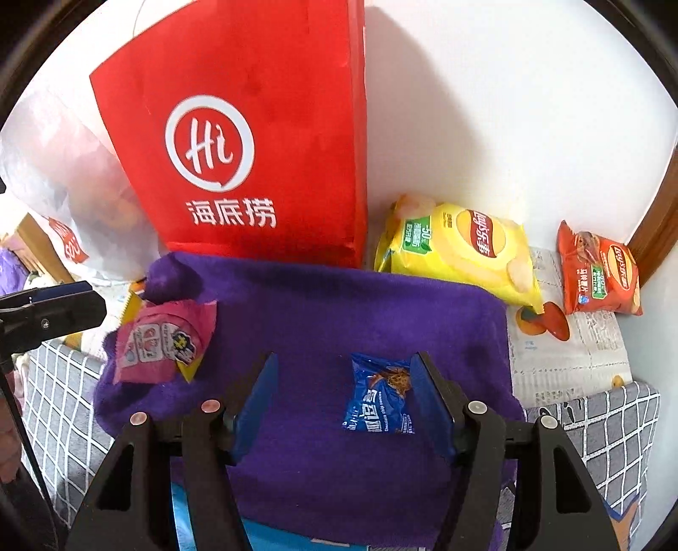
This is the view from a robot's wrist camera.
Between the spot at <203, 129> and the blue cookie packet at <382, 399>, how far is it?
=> 235mm.
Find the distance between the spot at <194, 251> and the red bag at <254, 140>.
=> 156mm.
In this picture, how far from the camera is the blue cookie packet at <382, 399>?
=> 176mm.
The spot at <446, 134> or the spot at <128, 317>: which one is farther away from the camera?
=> The spot at <446, 134>.
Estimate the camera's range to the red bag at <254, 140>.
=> 149mm.
